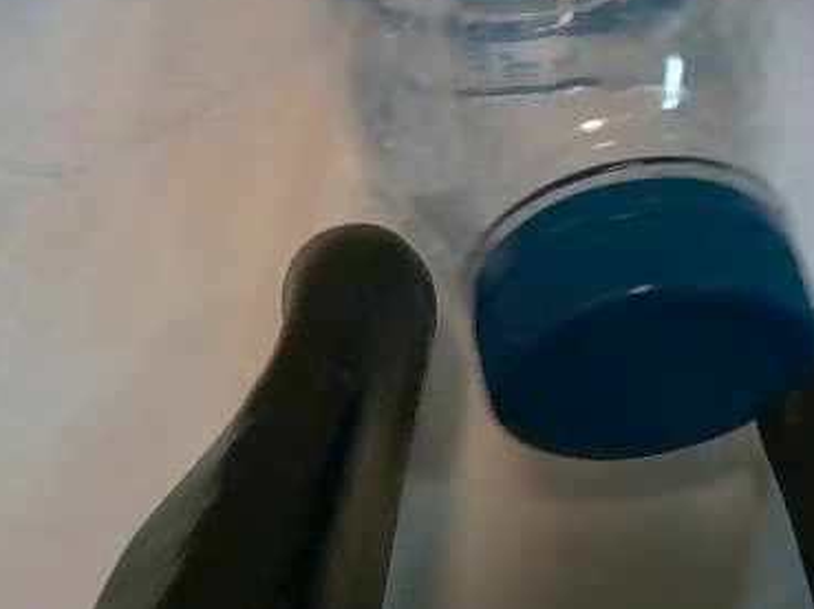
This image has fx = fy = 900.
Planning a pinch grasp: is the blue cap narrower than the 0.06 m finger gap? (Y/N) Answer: Y
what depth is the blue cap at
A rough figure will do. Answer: 0.07 m
